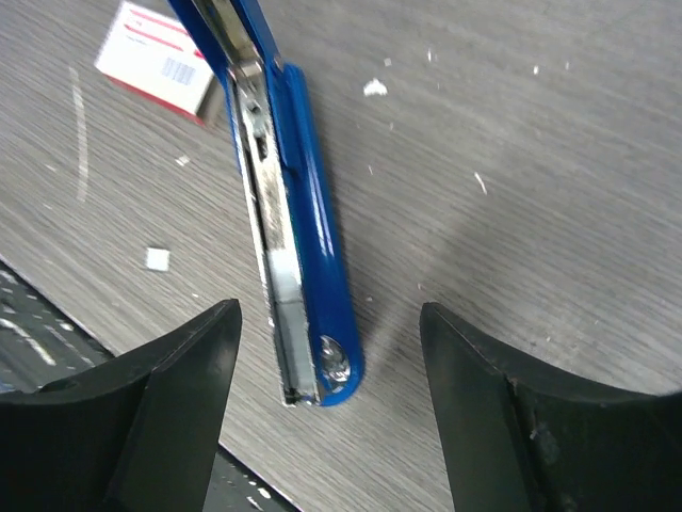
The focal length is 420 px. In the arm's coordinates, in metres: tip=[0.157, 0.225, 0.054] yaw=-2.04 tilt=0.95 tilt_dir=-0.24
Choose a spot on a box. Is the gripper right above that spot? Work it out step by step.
Box: pixel (156, 53)
Spot straight below the gripper: (356, 304)
Error right in the picture ≈ -0.099 m
Error up in the picture ≈ 0.122 m
Picture right, in the arm's axes = (cos(yaw), sin(yaw)) = (cos(-2.04), sin(-2.04)) = (-0.452, -0.892)
Picture up, in the arm's axes = (-sin(yaw), cos(yaw)) = (0.892, -0.452)
Move = error right · picture right + error up · picture up = -0.099 · (-0.452, -0.892) + 0.122 · (0.892, -0.452) = (0.154, 0.033) m
New position = tip + move = (0.157, 0.225) + (0.154, 0.033) = (0.311, 0.258) m
Length of the move = √(0.154² + 0.033²) = 0.157 m
Lined up (within 0.02 m)? 0.157 ≥ 0.02, so no
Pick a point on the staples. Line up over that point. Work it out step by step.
Staples: pixel (287, 285)
Spot straight below the gripper: (356, 304)
Error right in the picture ≈ -0.021 m
Error up in the picture ≈ 0.008 m
Picture right, in the arm's axes = (cos(yaw), sin(yaw)) = (cos(-2.04), sin(-2.04)) = (-0.452, -0.892)
Picture up, in the arm's axes = (-sin(yaw), cos(yaw)) = (0.892, -0.452)
Move = error right · picture right + error up · picture up = -0.021 · (-0.452, -0.892) + 0.008 · (0.892, -0.452) = (0.017, 0.015) m
New position = tip + move = (0.157, 0.225) + (0.017, 0.015) = (0.174, 0.240) m
Length of the move = √(0.017² + 0.015²) = 0.023 m
Lined up before moving (within 0.02 m)? 0.023 ≥ 0.02, so no
